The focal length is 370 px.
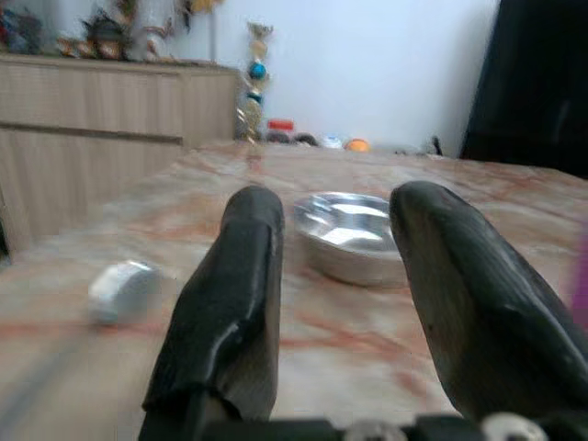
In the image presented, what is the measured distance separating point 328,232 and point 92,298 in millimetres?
212

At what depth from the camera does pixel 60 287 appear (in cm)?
29.1

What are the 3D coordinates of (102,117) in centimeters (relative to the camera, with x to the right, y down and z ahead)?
(-47.7, -25.3, 91.6)

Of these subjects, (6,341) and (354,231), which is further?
(354,231)

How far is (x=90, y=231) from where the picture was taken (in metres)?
0.39

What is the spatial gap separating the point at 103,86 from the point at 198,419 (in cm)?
100.4

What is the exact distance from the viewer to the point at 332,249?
0.30 meters

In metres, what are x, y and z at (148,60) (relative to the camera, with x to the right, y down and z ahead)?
(-0.432, -0.470, 1.090)

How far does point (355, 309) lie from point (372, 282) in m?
0.03

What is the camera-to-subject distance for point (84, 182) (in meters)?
0.99

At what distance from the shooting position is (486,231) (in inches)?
2.73

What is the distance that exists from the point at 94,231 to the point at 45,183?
30.62 inches

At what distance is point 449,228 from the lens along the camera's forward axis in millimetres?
72

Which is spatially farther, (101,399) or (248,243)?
(101,399)

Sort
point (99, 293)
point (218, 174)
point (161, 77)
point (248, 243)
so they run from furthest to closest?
1. point (161, 77)
2. point (218, 174)
3. point (99, 293)
4. point (248, 243)

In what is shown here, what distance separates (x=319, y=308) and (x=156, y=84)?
78.0cm

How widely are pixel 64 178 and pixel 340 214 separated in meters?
0.91

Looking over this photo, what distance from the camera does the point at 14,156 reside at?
979 millimetres

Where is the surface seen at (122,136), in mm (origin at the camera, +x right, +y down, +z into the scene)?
(-435, -209, 935)

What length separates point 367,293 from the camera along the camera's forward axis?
1.025ft

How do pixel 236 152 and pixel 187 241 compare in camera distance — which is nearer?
pixel 187 241

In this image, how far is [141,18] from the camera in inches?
43.35

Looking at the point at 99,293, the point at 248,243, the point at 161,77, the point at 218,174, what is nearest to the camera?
the point at 248,243
